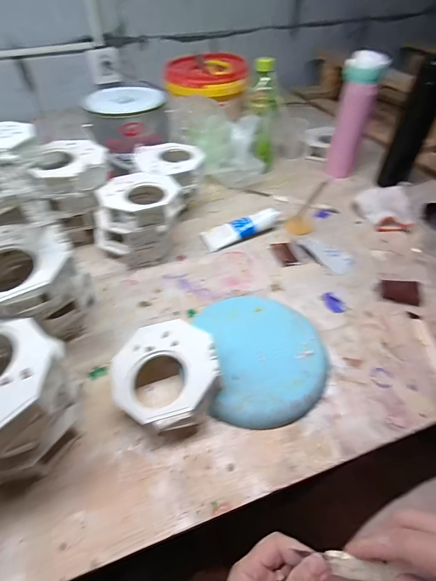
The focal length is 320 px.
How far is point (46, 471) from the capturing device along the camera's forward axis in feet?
1.024

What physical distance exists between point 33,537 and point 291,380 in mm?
291

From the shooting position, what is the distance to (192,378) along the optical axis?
1.104 ft

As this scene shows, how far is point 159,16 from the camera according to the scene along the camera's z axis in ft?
3.465

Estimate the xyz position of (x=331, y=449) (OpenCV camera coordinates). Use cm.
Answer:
(11.9, 16.7, 33.4)

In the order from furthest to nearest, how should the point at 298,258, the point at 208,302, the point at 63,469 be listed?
1. the point at 298,258
2. the point at 208,302
3. the point at 63,469

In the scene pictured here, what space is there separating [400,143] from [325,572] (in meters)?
0.719

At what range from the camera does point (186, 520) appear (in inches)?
11.44

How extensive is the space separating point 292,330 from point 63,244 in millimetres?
297

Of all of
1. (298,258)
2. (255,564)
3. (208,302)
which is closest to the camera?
(255,564)

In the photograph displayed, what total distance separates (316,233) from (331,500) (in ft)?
1.368

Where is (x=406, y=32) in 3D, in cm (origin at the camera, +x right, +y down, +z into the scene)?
(76.7, -105.4, 133.6)

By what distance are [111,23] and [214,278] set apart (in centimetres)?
99.5

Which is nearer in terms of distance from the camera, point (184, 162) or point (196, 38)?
point (184, 162)

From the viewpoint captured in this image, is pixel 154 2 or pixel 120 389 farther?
pixel 154 2

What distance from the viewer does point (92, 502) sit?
300 millimetres

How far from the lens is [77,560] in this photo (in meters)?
0.269

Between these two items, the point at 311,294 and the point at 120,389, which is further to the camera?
the point at 311,294

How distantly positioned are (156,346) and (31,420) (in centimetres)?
14.0

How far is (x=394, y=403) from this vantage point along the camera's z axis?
368 millimetres

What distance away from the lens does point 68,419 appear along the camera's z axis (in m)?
0.330

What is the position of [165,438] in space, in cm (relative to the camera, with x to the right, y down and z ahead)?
(-5.6, 15.9, 33.9)

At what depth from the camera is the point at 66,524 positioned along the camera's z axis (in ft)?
0.946
